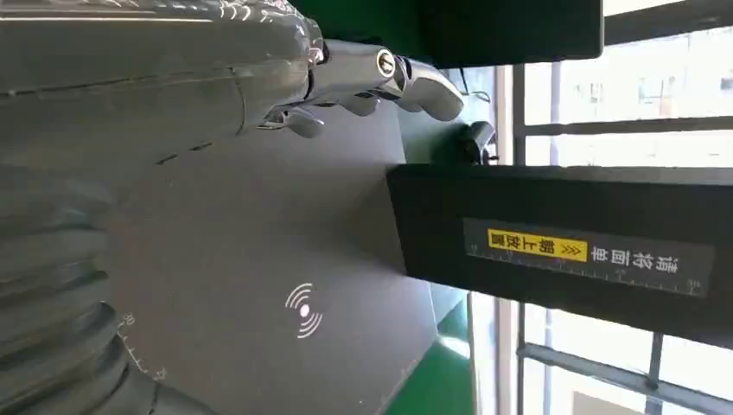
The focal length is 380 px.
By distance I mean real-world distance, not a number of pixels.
What is the distance between the spot at column 332, row 117 and the spot at column 334, row 112, measured point to point?

about 0.1 inches

Give the depth of the spot at column 332, row 117 relative to the camera.

about 7.0 inches

Can you tell how far the spot at column 334, row 112 is from the camera?

about 7.0 inches

